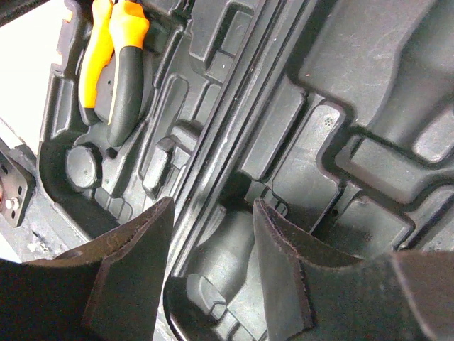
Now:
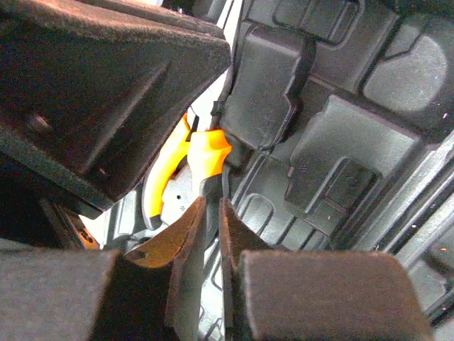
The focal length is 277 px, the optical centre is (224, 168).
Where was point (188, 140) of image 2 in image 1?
[111, 14]
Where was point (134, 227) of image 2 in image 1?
[71, 122]
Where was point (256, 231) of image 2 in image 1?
[177, 110]
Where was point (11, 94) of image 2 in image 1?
out of view
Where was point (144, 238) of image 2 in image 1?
[80, 136]
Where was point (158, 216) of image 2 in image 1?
[93, 108]
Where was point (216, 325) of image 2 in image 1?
hidden
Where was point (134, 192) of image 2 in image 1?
[71, 82]
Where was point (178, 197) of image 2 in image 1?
[109, 82]
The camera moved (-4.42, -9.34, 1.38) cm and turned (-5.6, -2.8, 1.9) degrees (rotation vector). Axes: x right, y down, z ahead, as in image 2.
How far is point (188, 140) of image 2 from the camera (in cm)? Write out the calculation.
In image 1: (111, 14)
Lens distortion: small
Corrected for the turn = (111, 14) rotated by (5.6, 2.8, -1.9) degrees = (115, -16)
Shift in y = -16 - 140 = -156 px
Pixels from centre = -16 - 168 = -184 px
Depth = (focal length * move down - pixels from centre * move ahead) / shift = (277 * (-9.34) - (-184) * 1.38) / (-156) = (-2587.18 - (-253.92)) / (-156) = -2333.26 / (-156) = 15.0 cm
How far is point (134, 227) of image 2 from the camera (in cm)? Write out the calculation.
In image 1: (71, 122)
Lens distortion: small
Corrected for the turn = (71, 122) rotated by (5.6, 2.8, -1.9) degrees = (84, 100)
Shift in y = 100 - 227 = -127 px
Pixels from centre = 100 - 168 = -68 px
Depth = (focal length * move down - pixels from centre * move ahead) / shift = (277 * (-9.34) - (-68) * 1.38) / (-127) = (-2587.18 - (-93.84)) / (-127) = -2493.34 / (-127) = 19.6 cm
